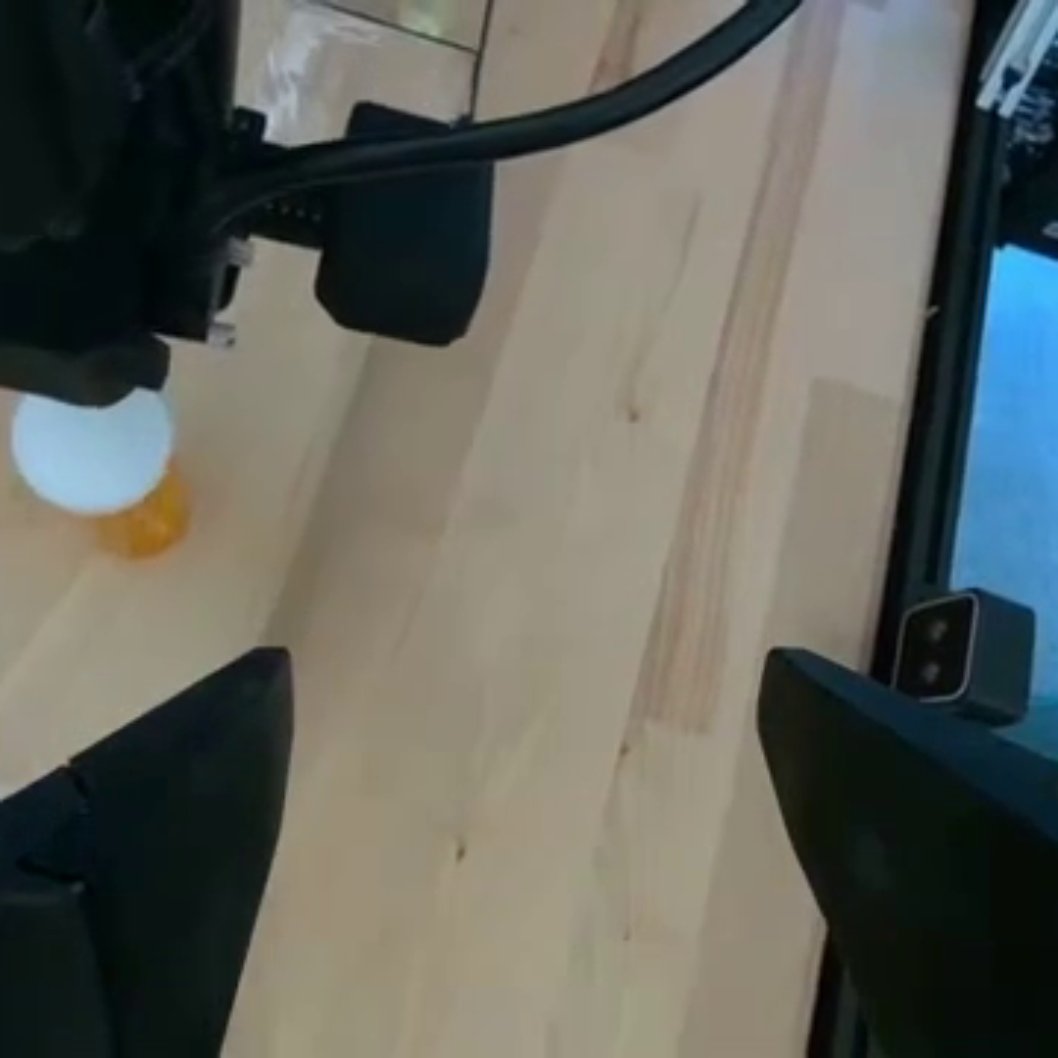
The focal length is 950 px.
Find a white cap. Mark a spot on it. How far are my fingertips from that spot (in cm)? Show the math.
Where the fingertips would meet: at (523, 703), depth ≈ 11.0 cm
White cap: at (89, 451), depth ≈ 27.6 cm
Forward = object depth - fingertip depth = 27.6 - 11.0 = 16.6 cm
Right of the fingertips ≈ -11.0 cm
Down from the fingertips ≈ -4.4 cm
Distance = √(forward² + right² + down²) = √(16.6² + (-11.0)² + (-4.4)²) = 20.4 cm
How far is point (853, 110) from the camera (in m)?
0.50
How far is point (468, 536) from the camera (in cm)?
39.8
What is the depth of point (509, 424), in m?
0.42
